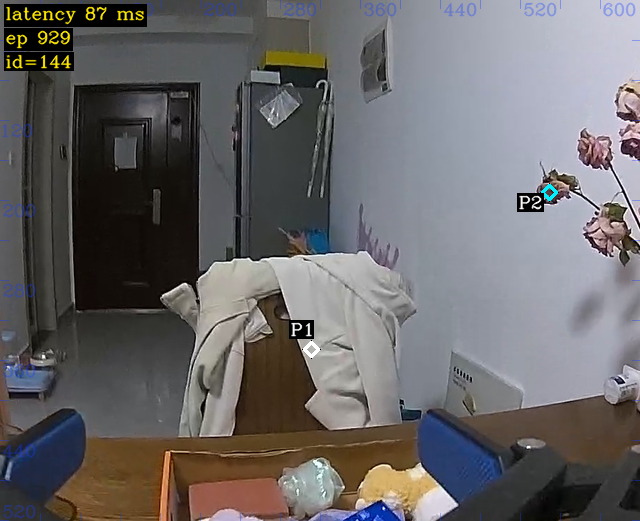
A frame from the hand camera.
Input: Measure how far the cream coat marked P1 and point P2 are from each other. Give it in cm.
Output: ~65 centimetres
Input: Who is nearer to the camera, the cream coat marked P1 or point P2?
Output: Point P2, I think.
